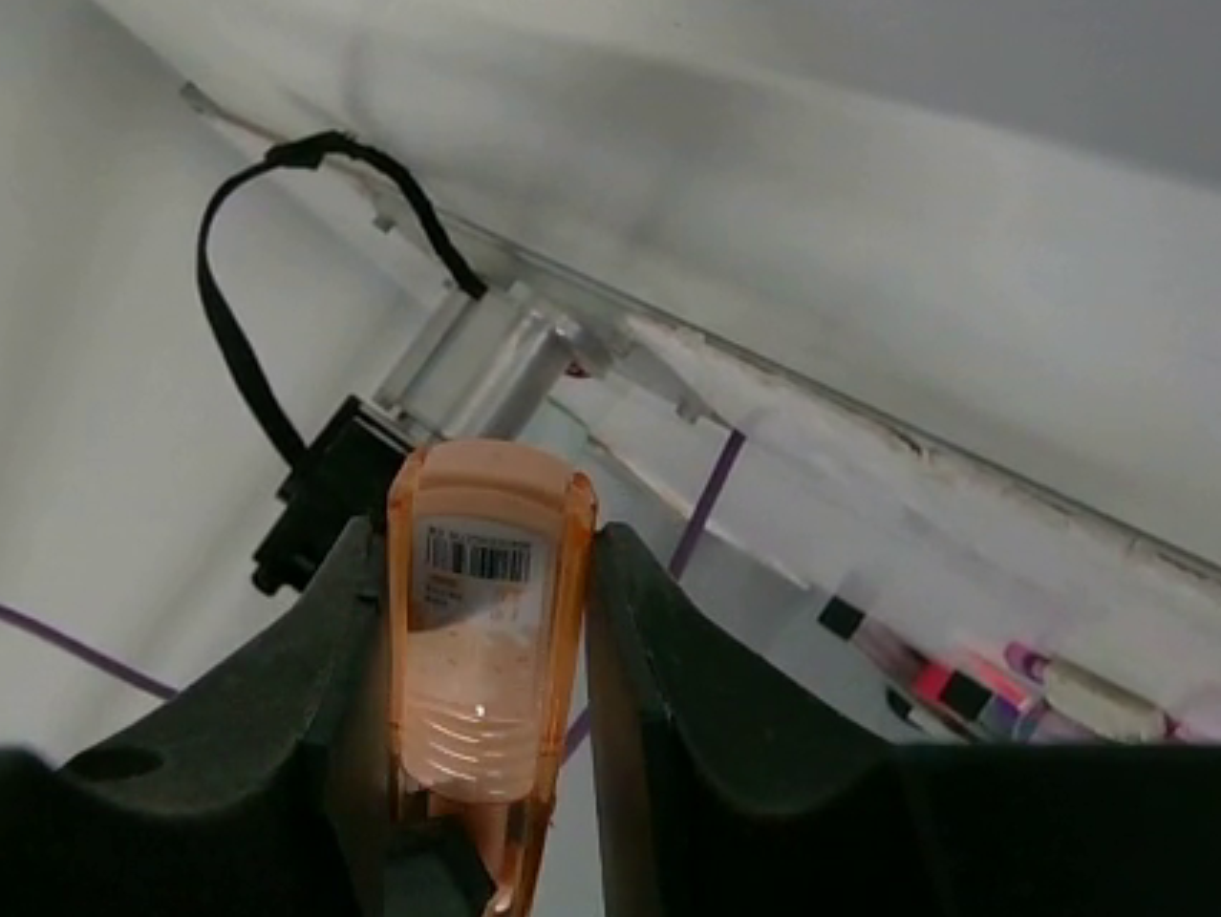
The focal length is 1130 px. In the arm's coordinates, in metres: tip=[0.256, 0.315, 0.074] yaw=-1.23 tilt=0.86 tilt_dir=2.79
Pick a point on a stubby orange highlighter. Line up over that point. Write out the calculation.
Stubby orange highlighter: pixel (488, 514)
Spot straight below the gripper: (877, 14)
Gap right in the image ~ -0.003 m
Gap up in the image ~ 0.016 m, after correcting for the viewing angle (in raw pixels, the point is below the landing spot)
Image right, in the arm's axes = (cos(yaw), sin(yaw)) = (cos(-1.23), sin(-1.23)) = (0.334, -0.942)
Image up, in the arm's axes = (-sin(yaw), cos(yaw)) = (0.942, 0.334)
Move = gap right * image right + gap up * image up = -0.003 * (0.334, -0.942) + 0.016 * (0.942, 0.334) = (0.014, 0.008) m
Target = tip + move = (0.256, 0.315) + (0.014, 0.008) = (0.270, 0.323) m
Distance to move = sqrt(0.014**2 + 0.008**2) = 0.016 m
Lined up before the move (within 0.02 m)? 0.016 < 0.02, so yes
